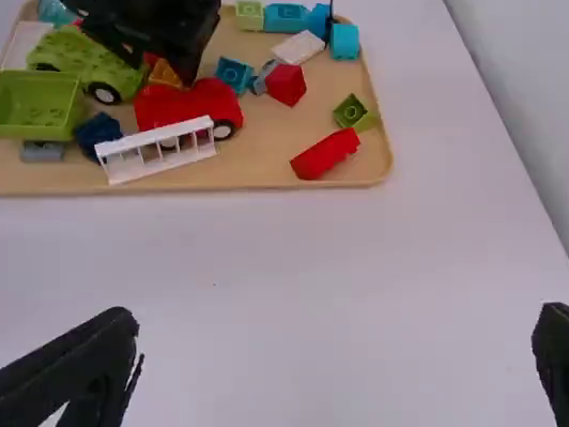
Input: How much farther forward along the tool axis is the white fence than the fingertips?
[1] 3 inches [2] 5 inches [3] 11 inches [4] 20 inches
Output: [3] 11 inches
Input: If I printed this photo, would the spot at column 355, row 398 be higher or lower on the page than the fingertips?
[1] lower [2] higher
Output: [1] lower
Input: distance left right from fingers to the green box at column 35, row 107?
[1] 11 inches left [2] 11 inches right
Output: [1] 11 inches left
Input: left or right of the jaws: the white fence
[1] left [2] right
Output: [1] left
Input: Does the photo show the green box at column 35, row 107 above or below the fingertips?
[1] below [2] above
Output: [2] above
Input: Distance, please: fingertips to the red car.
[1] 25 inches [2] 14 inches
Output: [2] 14 inches
